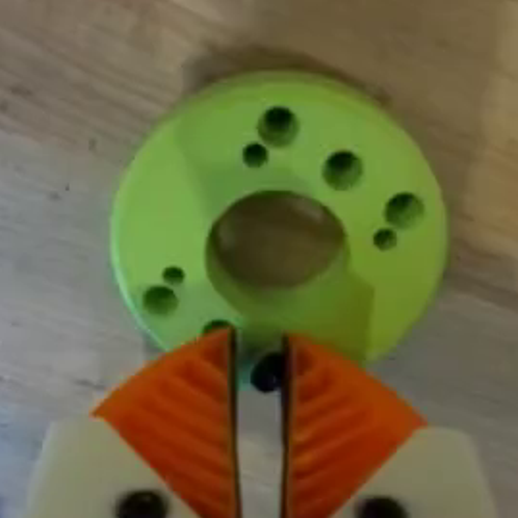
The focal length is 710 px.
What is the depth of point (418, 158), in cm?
19.2
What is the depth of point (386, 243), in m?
0.205
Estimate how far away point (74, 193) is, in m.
0.198
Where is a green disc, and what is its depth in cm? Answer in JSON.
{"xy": [278, 131], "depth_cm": 19.5}
